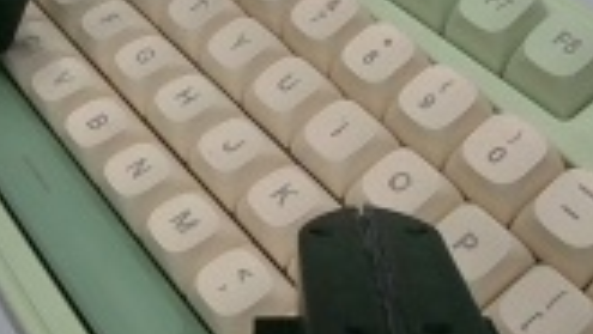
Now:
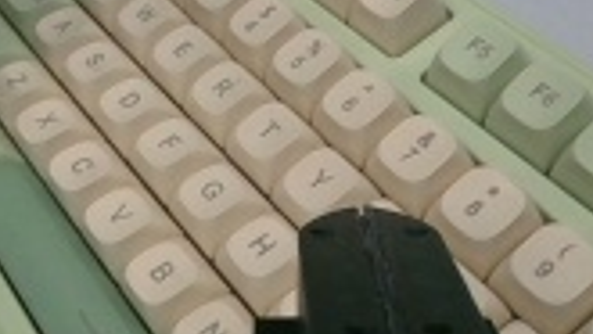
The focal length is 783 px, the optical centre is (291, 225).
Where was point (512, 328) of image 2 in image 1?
[398, 152]
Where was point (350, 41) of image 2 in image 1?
out of view
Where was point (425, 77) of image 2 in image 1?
out of view
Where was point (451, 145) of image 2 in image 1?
[354, 7]
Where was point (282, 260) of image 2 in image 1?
[203, 109]
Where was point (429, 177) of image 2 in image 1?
[334, 35]
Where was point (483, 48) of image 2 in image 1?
out of view
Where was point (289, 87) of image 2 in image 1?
out of view
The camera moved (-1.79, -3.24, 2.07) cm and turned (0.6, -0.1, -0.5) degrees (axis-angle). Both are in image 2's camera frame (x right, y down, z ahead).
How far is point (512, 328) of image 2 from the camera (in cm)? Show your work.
In image 1: (398, 152)
Lens distortion: small
Without the rotation = (398, 152) rotated by (-0.6, 0.1, 0.5) degrees = (400, 161)
Shift in y = 161 - 328 = -167 px
Pixels from centre = 161 - 225 = -64 px
Depth = (focal length * move down - pixels from centre * move ahead) / shift = (783 * (-3.24) - (-64) * 2.07) / (-167) = (-2536.92 - (-132.48)) / (-167) = -2404.44 / (-167) = 14.4 cm
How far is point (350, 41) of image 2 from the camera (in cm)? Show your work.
In image 1: out of view, so can't triangulate
Depth by eye ≈ 19.6 cm
